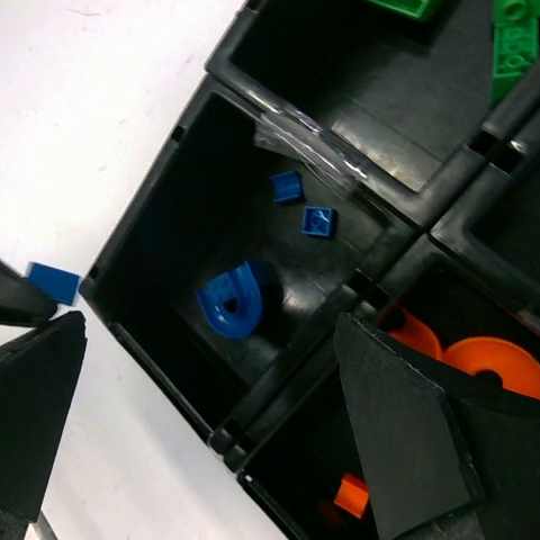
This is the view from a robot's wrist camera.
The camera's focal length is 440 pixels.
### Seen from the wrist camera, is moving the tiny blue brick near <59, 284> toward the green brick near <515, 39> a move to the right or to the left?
Right.

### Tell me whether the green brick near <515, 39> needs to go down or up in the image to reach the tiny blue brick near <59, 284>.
Down.

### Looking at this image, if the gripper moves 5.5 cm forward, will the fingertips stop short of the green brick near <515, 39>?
Yes.

